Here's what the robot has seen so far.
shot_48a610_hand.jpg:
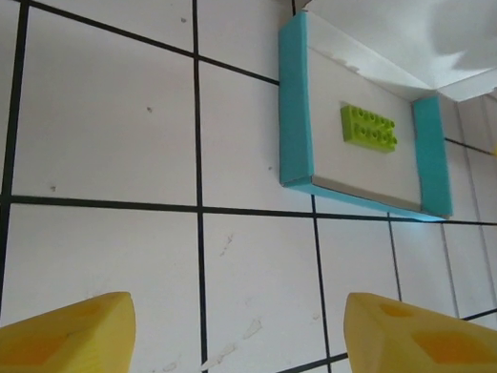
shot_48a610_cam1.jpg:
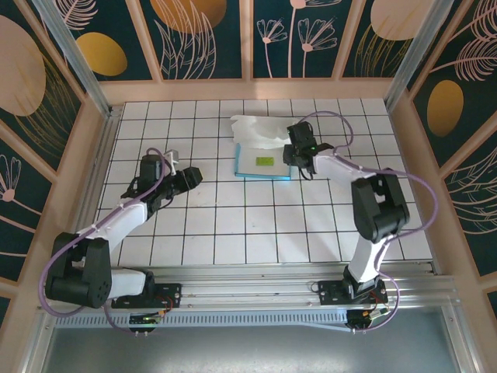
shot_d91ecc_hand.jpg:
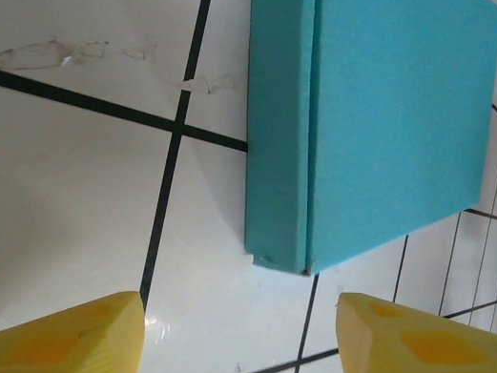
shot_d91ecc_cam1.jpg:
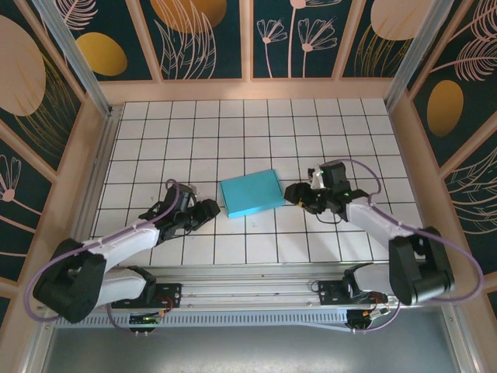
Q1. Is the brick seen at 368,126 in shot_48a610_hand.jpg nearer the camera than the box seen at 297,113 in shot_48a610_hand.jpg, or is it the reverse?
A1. The box.

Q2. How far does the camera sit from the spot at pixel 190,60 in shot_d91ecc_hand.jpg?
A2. 12.5 cm.

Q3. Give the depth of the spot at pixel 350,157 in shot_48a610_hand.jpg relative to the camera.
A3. 32.7 cm.

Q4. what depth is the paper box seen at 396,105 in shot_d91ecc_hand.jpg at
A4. 16.5 cm.

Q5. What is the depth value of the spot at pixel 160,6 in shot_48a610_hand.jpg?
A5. 23.2 cm.

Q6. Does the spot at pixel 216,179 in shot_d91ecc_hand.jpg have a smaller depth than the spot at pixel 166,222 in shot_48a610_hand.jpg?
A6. Yep.

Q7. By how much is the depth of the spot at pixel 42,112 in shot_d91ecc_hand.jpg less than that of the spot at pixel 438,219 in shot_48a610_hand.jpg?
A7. 27.8 cm.

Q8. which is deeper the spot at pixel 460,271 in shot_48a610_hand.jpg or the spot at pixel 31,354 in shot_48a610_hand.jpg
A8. The spot at pixel 460,271 in shot_48a610_hand.jpg.

